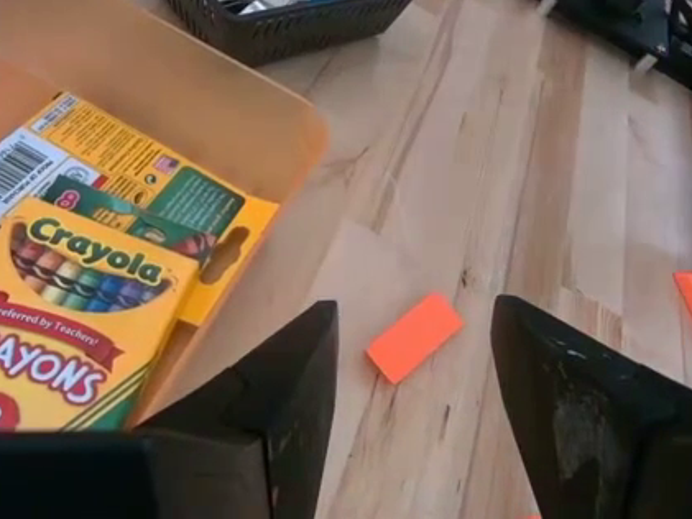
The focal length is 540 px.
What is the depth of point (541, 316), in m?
0.095
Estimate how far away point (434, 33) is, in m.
0.399
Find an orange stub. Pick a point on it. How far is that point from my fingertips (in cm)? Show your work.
Where the fingertips would meet: at (422, 322), depth ≈ 11.0 cm
Orange stub: at (408, 344), depth ≈ 24.5 cm
Forward = object depth - fingertip depth = 24.5 - 11.0 = 13.5 cm
Right of the fingertips ≈ 0.6 cm
Down from the fingertips ≈ 3.4 cm
Distance = sqrt(forward^2 + right^2 + down^2) = sqrt(13.5^2 + 0.6^2 + 3.4^2) = 13.9 cm
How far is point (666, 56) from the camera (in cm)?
48.3
